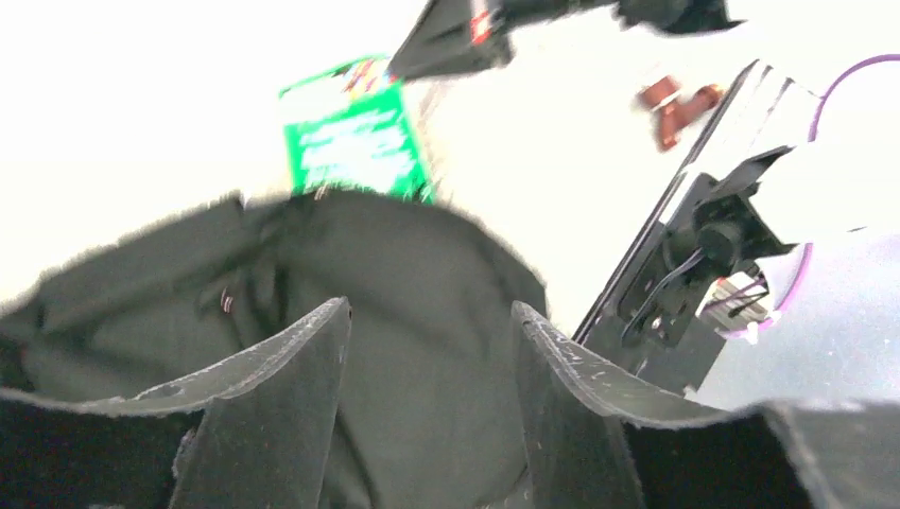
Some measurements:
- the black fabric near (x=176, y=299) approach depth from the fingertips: 11.4 centimeters
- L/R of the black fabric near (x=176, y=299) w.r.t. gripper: left
